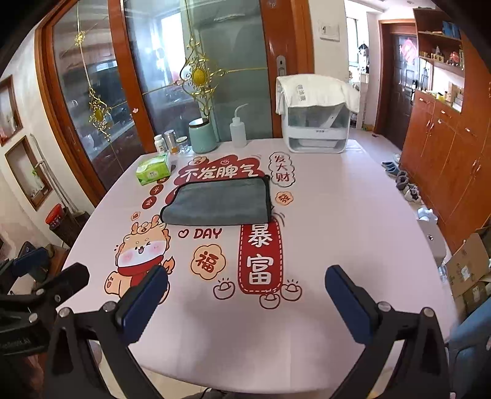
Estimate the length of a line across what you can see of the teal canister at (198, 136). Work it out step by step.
Actual size ≈ 10.6 cm
Edges: (189, 139), (214, 132)
Size in pixels = √((214 − 189)² + (139 − 132)²) = 26 px
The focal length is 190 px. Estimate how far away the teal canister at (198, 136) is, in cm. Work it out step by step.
Depth = focal length × actual size ÷ size in pixels = 190 × 10.6 ÷ 26 = 77.5 cm
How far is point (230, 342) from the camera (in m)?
0.270
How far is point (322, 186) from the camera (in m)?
0.532
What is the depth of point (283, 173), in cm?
59.5
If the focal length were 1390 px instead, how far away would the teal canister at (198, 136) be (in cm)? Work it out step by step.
Depth = focal length × actual size ÷ size in pixels = 1390 × 10.6 ÷ 26 = 566.7 cm
